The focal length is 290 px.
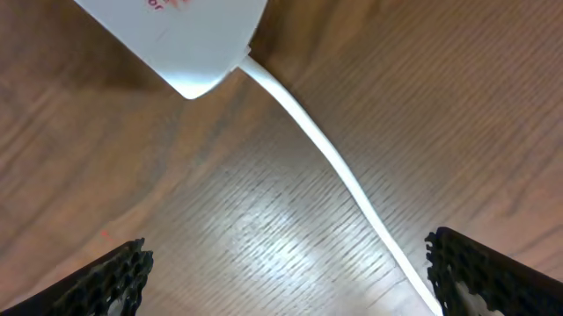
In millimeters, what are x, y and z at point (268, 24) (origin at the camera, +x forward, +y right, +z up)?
(154, -5, 72)

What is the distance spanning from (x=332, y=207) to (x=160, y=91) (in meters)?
0.126

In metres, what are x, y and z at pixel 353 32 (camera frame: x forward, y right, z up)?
(0.161, 0.042, 0.071)

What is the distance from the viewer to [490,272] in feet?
0.216

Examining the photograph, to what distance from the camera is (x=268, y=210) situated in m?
0.184

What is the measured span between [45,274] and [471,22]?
0.992 ft

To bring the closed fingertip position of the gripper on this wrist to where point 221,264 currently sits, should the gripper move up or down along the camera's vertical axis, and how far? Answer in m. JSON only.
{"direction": "down", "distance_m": 0.038}

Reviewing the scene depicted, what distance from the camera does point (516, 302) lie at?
0.059 m

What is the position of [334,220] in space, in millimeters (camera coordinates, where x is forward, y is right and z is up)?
(192, 38, -43)

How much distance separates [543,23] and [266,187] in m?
0.197

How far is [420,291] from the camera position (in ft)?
0.715

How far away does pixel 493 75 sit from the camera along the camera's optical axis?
0.178 metres

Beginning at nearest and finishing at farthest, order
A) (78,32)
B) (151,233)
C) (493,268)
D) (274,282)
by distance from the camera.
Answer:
1. (493,268)
2. (78,32)
3. (151,233)
4. (274,282)

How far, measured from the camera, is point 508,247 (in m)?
0.217

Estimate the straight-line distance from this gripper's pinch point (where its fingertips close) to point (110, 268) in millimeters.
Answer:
50

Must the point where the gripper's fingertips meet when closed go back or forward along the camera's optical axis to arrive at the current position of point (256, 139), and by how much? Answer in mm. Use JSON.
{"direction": "forward", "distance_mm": 76}

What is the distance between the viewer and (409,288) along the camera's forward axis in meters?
0.216

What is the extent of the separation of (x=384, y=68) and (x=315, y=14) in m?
0.051

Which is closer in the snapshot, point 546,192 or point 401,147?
point 401,147

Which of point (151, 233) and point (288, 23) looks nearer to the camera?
point (288, 23)

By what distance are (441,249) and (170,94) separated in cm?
14.5

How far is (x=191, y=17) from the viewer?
0.125 meters

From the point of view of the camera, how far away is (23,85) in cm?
14.8

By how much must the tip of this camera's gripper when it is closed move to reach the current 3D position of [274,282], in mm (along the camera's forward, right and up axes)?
(105, -3, -53)

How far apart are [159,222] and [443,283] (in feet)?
0.509

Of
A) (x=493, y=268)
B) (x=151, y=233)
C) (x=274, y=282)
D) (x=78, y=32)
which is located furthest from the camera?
(x=274, y=282)

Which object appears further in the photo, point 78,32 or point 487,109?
point 487,109
